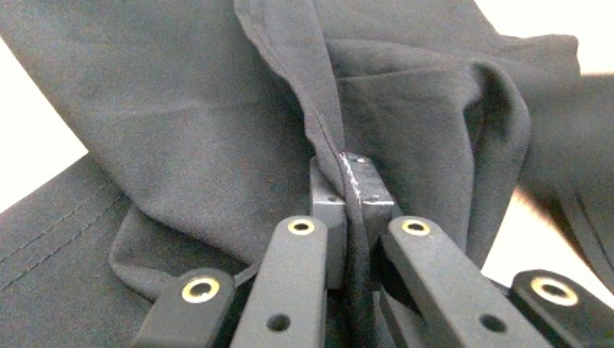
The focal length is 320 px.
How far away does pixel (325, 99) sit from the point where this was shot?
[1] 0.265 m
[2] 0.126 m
2
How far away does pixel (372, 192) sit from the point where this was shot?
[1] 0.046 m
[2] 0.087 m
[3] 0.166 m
2
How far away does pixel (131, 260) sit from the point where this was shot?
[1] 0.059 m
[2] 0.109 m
2
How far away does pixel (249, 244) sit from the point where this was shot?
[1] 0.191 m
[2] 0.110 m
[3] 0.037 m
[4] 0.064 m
2
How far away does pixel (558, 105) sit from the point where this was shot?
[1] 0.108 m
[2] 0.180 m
2
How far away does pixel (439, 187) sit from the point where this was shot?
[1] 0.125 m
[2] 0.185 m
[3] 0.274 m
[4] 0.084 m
1
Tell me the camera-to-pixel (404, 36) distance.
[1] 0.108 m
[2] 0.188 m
2
